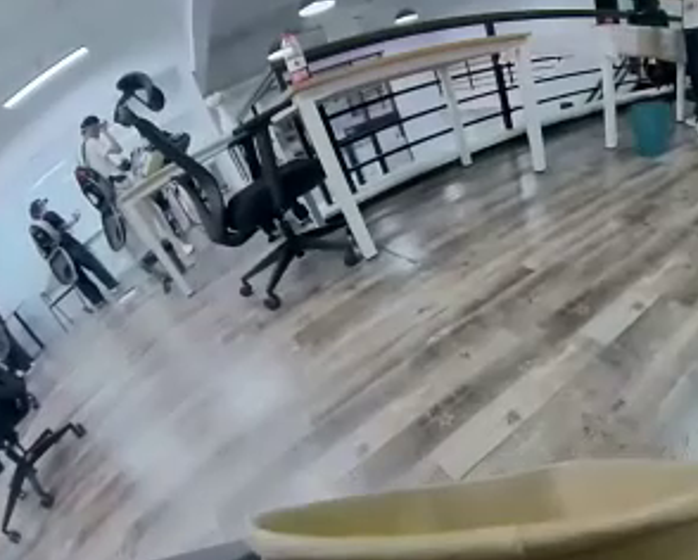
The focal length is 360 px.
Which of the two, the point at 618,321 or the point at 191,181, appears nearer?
the point at 618,321

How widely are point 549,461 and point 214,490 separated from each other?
860 mm

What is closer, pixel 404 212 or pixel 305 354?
pixel 305 354

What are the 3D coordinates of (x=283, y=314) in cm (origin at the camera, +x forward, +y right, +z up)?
(158.7, -27.2, -13.7)

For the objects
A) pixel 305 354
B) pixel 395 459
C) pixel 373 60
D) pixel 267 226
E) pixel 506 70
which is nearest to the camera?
pixel 395 459

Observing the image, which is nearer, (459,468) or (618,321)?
(459,468)

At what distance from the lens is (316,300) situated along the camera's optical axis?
1551 mm

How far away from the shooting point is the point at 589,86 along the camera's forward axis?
9.667 feet

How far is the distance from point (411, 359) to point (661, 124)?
75.42 inches

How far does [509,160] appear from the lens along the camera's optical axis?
2.266 metres

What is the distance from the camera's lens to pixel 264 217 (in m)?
1.653

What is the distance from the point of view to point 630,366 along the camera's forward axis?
58.9cm

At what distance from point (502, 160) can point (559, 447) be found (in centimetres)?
221.3

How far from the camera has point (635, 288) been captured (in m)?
0.783

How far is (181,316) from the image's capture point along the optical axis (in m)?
2.314

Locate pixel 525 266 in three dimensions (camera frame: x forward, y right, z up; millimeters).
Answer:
(1099, 566, 63)

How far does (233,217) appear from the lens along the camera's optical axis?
160.5 centimetres

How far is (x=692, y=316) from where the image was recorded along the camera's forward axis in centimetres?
60.4

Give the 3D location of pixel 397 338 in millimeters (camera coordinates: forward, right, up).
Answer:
(1072, 139, -170)

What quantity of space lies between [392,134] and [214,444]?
2219 mm

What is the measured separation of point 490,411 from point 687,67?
301.9cm

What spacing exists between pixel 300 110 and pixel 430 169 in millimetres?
1501

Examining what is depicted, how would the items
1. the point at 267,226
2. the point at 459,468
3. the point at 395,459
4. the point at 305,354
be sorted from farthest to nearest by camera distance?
1. the point at 267,226
2. the point at 305,354
3. the point at 395,459
4. the point at 459,468
